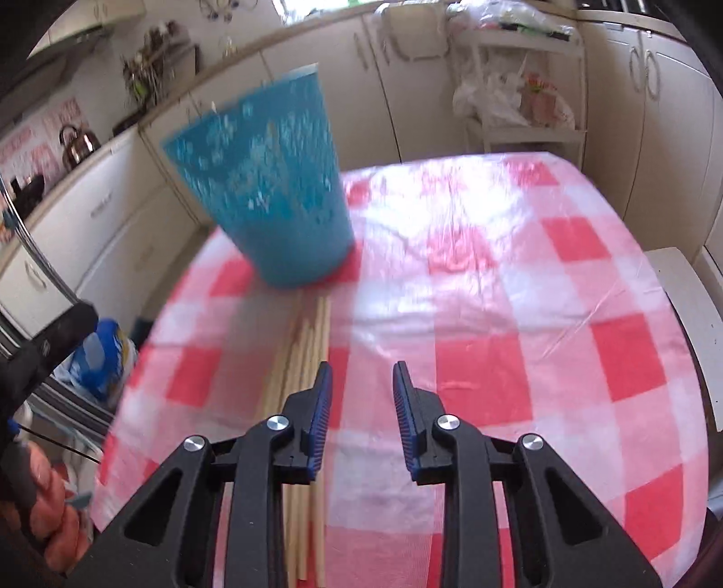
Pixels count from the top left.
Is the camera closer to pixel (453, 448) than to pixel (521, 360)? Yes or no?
yes
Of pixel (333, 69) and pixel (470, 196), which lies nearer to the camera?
pixel (470, 196)
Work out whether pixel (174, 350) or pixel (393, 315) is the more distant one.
pixel (174, 350)
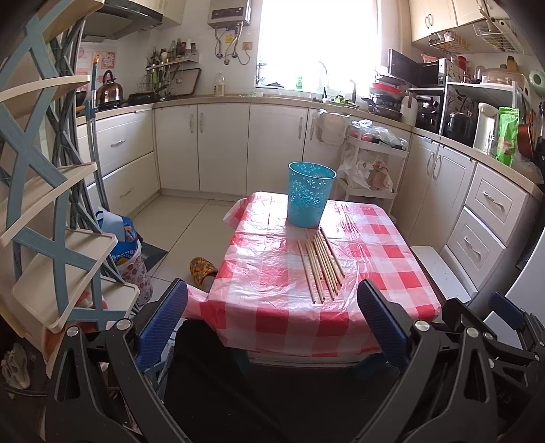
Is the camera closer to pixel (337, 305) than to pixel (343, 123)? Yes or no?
yes
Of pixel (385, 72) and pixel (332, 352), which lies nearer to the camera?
pixel (332, 352)
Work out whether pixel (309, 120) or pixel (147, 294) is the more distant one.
pixel (309, 120)
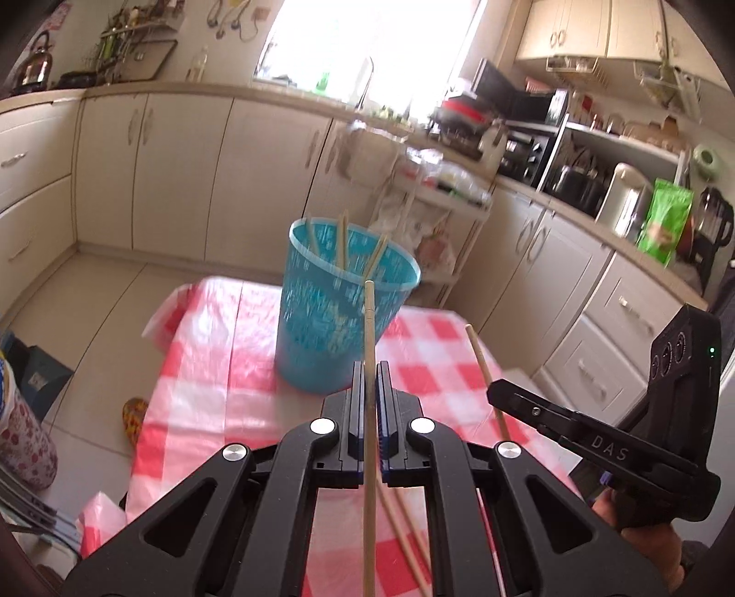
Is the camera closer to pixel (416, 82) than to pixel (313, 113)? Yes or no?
no
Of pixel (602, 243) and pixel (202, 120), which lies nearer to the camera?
pixel (602, 243)
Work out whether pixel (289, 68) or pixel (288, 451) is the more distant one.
pixel (289, 68)
